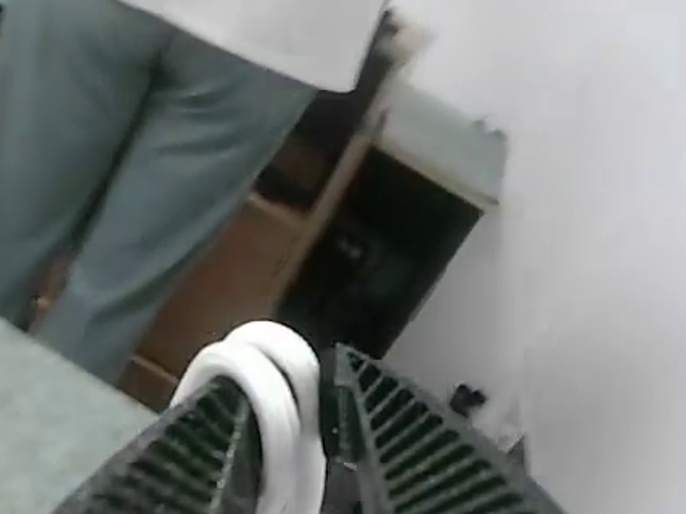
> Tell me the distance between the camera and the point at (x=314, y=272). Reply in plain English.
It's roughly 1.5 m from the lens.
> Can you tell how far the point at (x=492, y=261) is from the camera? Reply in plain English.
Looks like 1.6 m.
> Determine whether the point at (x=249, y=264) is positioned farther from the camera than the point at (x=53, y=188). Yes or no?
yes
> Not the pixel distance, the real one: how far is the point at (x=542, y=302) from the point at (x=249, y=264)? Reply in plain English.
Close to 0.6 m.
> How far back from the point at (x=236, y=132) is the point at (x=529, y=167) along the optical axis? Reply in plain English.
0.7 m.
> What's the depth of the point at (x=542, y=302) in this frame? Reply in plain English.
It's 1.5 m away.
